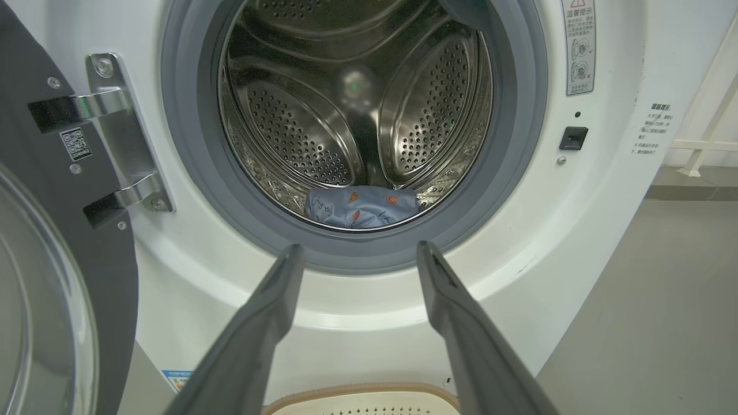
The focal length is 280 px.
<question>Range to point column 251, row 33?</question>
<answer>approximately 0.462 m</answer>
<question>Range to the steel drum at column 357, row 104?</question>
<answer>approximately 0.530 m</answer>
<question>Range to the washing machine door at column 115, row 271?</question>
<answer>approximately 0.212 m</answer>
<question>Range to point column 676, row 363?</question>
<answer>approximately 0.530 m</answer>
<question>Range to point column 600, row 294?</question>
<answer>approximately 0.685 m</answer>
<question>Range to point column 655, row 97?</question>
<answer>approximately 0.225 m</answer>
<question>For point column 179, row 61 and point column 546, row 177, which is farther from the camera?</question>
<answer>point column 546, row 177</answer>
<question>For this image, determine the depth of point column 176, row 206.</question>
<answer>approximately 0.268 m</answer>
